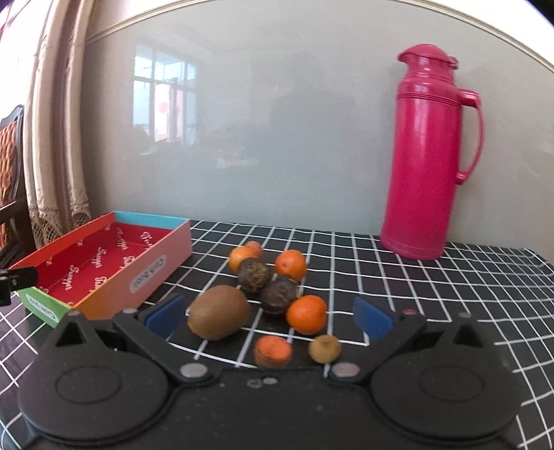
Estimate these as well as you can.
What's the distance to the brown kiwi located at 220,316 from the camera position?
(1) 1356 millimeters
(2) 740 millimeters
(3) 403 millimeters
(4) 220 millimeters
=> 4
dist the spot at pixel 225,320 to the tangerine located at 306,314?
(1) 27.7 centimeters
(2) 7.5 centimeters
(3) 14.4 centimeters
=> 2
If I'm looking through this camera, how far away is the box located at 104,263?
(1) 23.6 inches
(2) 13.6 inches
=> 2
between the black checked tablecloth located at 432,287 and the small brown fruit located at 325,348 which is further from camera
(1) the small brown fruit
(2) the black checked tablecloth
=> 2
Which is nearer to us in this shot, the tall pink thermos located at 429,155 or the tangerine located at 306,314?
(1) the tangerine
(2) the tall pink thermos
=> 1
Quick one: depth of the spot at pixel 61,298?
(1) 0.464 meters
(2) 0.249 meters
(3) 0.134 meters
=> 2
